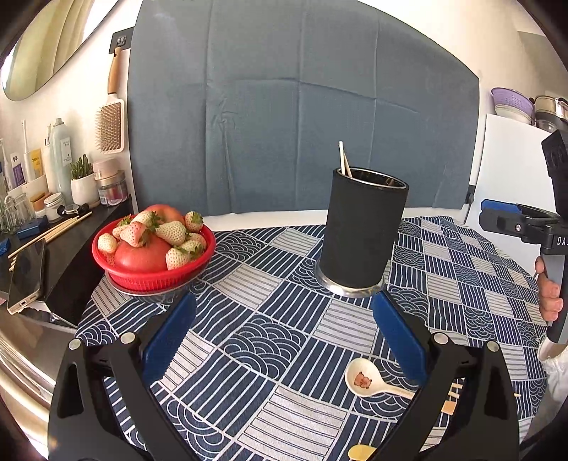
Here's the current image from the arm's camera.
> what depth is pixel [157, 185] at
around 0.429 metres
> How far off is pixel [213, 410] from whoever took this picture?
around 0.140 metres
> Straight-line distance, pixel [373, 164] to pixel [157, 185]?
around 0.543 metres
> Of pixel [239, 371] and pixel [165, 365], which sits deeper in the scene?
pixel [239, 371]
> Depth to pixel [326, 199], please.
around 0.553 metres
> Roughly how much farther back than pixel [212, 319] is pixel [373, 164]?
around 0.291 metres
